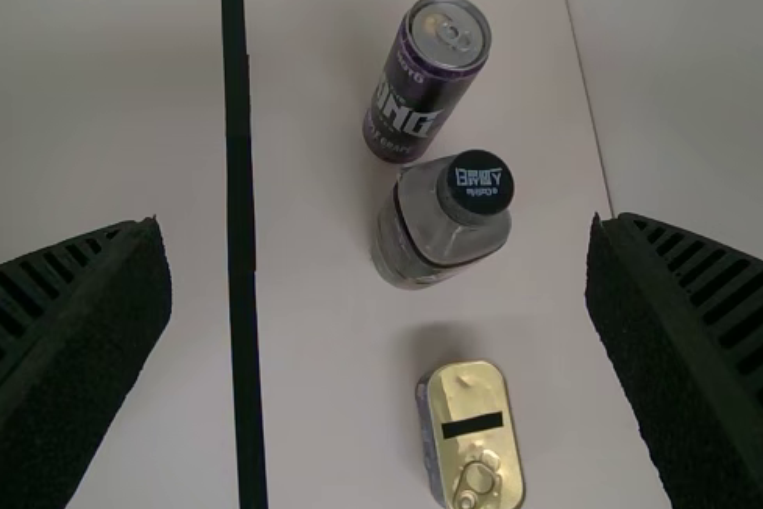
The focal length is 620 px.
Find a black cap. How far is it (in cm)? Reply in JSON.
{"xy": [478, 178], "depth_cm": 33.0}
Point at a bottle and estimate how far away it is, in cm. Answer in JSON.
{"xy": [443, 219], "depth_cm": 34.2}
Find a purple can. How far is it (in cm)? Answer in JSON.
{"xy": [440, 47], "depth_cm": 36.8}
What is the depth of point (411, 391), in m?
0.45
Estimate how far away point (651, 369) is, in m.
0.08
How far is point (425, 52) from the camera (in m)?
0.36
